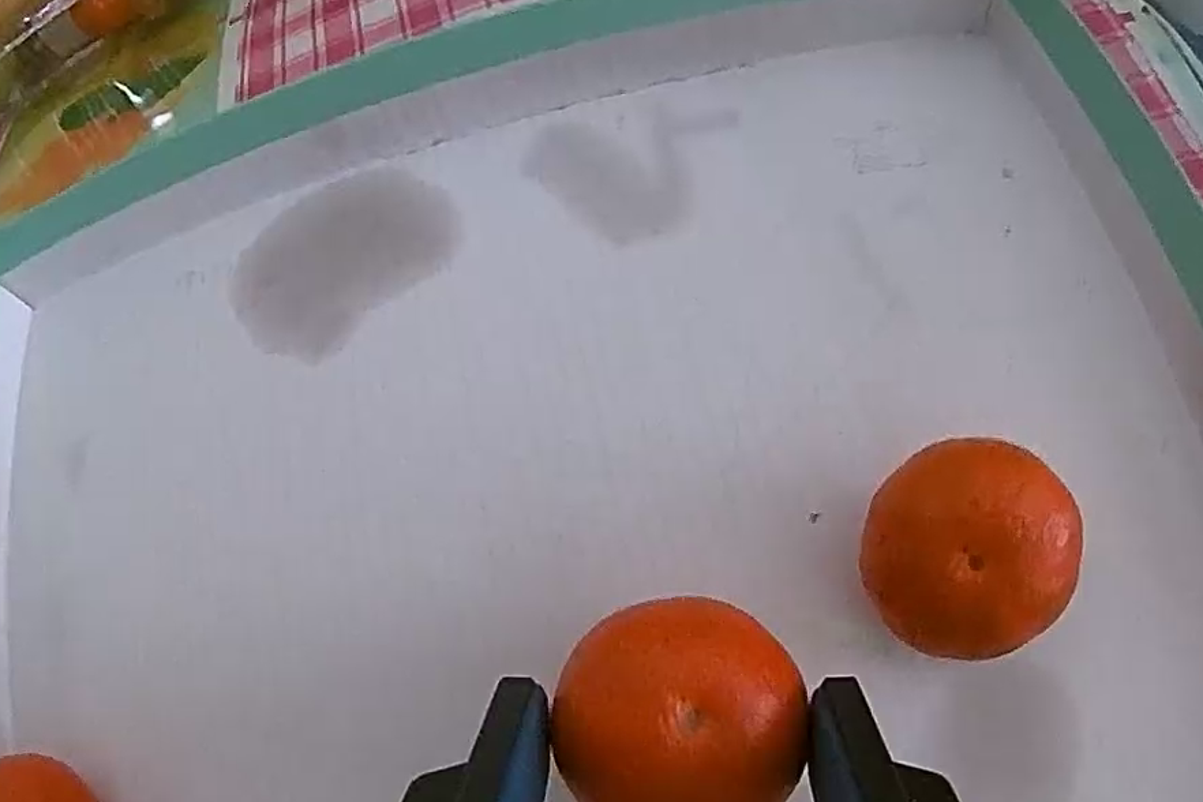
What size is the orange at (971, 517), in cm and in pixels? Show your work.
Actual size ≈ 3.4 cm
Edges: (971, 438), (971, 658)
Size in pixels = 658 − 438 = 220 px
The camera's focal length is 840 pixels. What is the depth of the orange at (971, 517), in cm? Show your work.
Depth = focal length × actual size / size in pixels = 840 × 3.4 / 220 = 13.0 cm
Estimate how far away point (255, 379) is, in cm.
17.4
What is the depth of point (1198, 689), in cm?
13.4
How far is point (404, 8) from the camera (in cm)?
20.7
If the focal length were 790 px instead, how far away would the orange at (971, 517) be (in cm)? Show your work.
Depth = focal length × actual size / size in pixels = 790 × 3.4 / 220 = 12.2 cm
